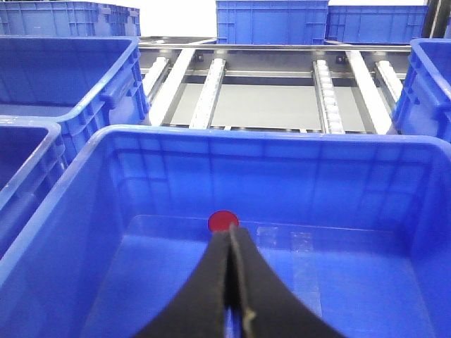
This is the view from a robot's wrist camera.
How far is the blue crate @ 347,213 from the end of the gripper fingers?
409 mm.
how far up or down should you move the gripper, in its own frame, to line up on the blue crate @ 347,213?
Down by 168 mm.
